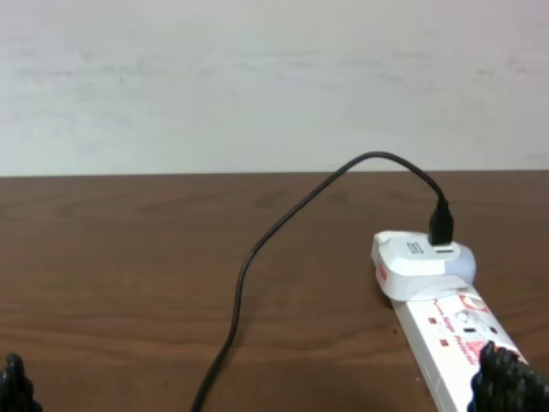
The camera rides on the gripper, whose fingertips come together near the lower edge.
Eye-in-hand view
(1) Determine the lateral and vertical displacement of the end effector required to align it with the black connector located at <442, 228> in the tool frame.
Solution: 148mm right, then 58mm down.
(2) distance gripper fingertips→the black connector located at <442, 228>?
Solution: Roughly 286mm.
